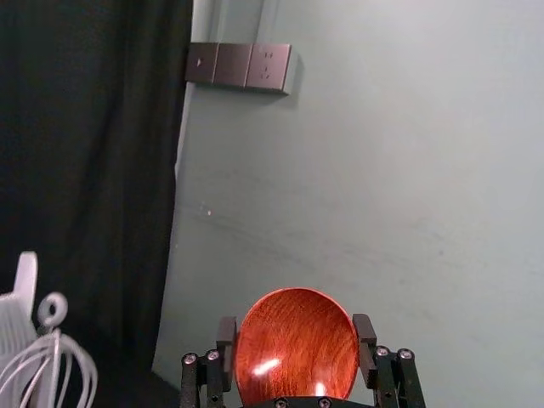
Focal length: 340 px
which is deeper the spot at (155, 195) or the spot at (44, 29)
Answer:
spot at (155, 195)
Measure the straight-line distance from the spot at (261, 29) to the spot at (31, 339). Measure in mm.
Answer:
701
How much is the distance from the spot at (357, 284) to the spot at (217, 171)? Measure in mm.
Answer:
403
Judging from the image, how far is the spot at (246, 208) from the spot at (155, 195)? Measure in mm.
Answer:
236
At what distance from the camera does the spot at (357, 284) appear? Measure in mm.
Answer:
639
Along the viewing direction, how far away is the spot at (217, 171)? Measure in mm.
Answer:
792
